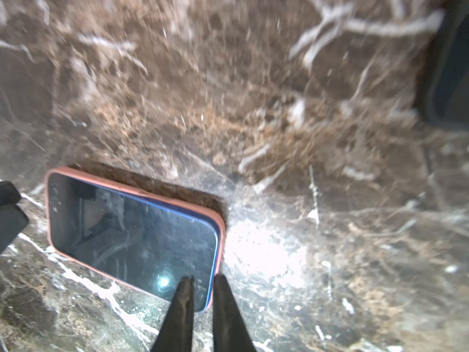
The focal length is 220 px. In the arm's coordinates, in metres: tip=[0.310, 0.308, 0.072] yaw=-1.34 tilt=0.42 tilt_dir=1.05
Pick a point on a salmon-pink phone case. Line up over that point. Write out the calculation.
Salmon-pink phone case: at (200, 211)
Spot straight below the gripper: (224, 233)
Gap right in the picture ≈ -0.018 m
Gap up in the picture ≈ 0.011 m
Picture right, in the arm's axes = (cos(yaw), sin(yaw)) = (cos(-1.34), sin(-1.34)) = (0.229, -0.973)
Picture up, in the arm's axes = (-sin(yaw), cos(yaw)) = (0.973, 0.229)
Move = gap right × picture right + gap up × picture up = -0.018 × (0.229, -0.973) + 0.011 × (0.973, 0.229) = (0.007, 0.020) m
Target = tip + move = (0.310, 0.308) + (0.007, 0.020) = (0.317, 0.328) m
Distance to move = √(0.007² + 0.020²) = 0.021 m
Already lined up (within 0.02 m)? 0.021 ≥ 0.02, so no
